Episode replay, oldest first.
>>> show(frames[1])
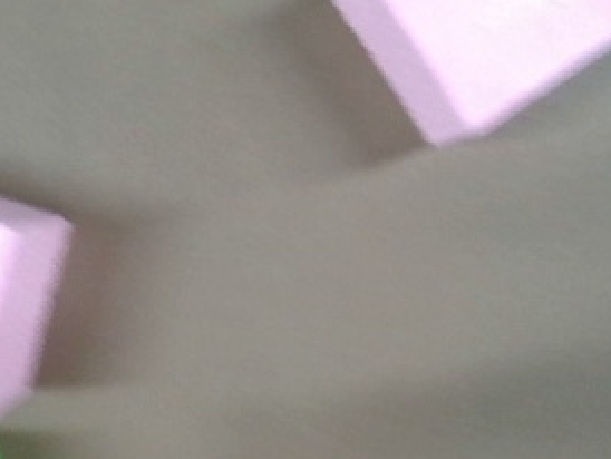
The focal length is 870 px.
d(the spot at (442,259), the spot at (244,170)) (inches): 3
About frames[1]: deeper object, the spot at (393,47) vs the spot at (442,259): spot at (442,259)
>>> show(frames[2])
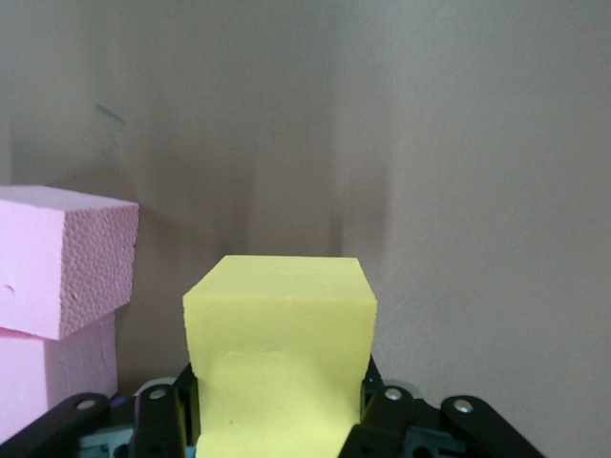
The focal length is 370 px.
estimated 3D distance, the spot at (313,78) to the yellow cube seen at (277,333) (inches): 6
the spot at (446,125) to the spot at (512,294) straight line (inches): 4
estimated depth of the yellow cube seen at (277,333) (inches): 5
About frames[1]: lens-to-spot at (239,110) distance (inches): 11
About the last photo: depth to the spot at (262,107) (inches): 8
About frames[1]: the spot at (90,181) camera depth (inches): 11
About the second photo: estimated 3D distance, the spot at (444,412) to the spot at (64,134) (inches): 9
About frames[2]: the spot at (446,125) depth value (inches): 8
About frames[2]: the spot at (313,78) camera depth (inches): 8
